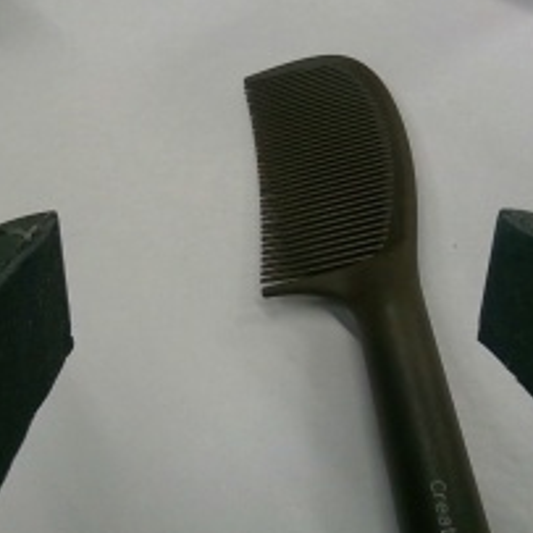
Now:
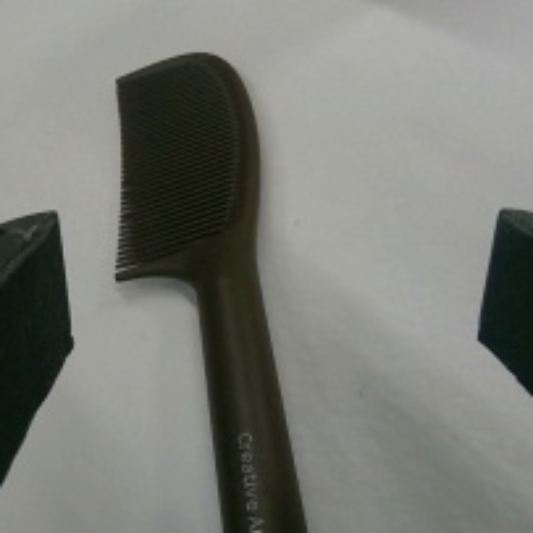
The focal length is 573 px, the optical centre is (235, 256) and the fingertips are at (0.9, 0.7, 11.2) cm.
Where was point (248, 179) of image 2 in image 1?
[405, 196]
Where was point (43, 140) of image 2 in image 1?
[167, 139]
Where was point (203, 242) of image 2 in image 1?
[359, 262]
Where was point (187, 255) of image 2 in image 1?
[344, 275]
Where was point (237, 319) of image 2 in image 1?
[411, 350]
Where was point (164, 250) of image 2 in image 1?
[314, 267]
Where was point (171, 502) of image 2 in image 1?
out of view
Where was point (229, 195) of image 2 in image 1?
[386, 212]
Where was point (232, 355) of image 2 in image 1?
[410, 391]
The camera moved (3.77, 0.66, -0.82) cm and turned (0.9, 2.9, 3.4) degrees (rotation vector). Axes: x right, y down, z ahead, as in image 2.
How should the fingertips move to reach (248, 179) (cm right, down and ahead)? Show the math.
In image 1: (405, 196)
Lens distortion: small
Without the rotation = (405, 196) rotated by (-0.9, -2.9, -3.4) degrees = (370, 197)
Disparity in x = 370 - 248 = 122 px
Pixels from centre = 370 - 235 = 135 px
Depth = (focal length * move right - pixels from centre * move ahead) / disparity = (573 * 3.77 - 135 * (-0.82)) / 122 = (2160.21 - (-110.7)) / 122 = 2270.91 / 122 = 18.6 cm
Right of the camera = (x - centre x) * depth / focal length = (248 - 235) * 18.6 / 573 = 0.4 cm
Down from the camera = (y - centre y) * depth / focal length = (179 - 256) * 18.6 / 573 = -2.5 cm
Offset = (right, down, depth) - fingertips = (0.4, -2.5, 18.6) - (0.9, 0.7, 11.2) = (-0.5, -3.2, 7.4) cm
Between the fingers? no
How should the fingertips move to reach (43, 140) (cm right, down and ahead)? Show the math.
In image 1: (167, 139)
Lens distortion: small
Without the rotation = (167, 139) rotated by (-0.9, -2.9, -3.4) degrees = (131, 153)
Disparity in x = 131 - 43 = 88 px
Pixels from centre = 131 - 235 = -104 px
Depth = (focal length * move right - pixels from centre * move ahead) / disparity = (573 * 3.77 - (-104) * (-0.82)) / 88 = (2160.21 - 85.28) / 88 = 2074.93 / 88 = 23.6 cm
Right of the camera = (x - centre x) * depth / focal length = (43 - 235) * 23.6 / 573 = -7.9 cm
Down from the camera = (y - centre y) * depth / focal length = (140 - 256) * 23.6 / 573 = -4.8 cm
Offset = (right, down, depth) - fingertips = (-7.9, -4.8, 23.6) - (0.9, 0.7, 11.2) = (-8.8, -5.5, 12.4) cm
Between the fingers? no
